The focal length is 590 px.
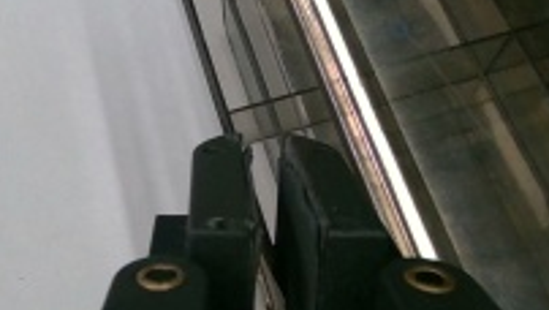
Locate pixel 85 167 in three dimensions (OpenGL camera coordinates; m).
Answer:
(-0.071, -0.005, -0.216)

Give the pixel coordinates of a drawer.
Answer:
(243,126)

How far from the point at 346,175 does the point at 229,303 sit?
2.7 centimetres

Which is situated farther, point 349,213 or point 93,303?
point 93,303

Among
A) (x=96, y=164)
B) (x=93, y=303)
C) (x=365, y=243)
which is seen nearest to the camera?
(x=365, y=243)

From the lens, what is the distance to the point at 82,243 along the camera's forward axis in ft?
0.67

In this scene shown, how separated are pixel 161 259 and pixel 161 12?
188mm

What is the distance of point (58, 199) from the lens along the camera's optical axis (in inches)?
8.29

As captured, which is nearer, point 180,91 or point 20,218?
point 20,218

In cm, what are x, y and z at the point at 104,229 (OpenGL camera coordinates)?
(-6.1, -2.7, -20.6)

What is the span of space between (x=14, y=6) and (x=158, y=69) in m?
0.07

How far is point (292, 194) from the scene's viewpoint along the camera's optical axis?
0.296 ft

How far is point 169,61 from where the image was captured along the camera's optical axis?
23.4 centimetres

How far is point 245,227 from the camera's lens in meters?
0.08

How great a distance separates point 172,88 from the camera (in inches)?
9.01

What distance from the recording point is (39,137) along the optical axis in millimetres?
221

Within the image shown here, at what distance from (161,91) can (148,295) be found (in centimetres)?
16.9

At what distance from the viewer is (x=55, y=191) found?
8.34 inches
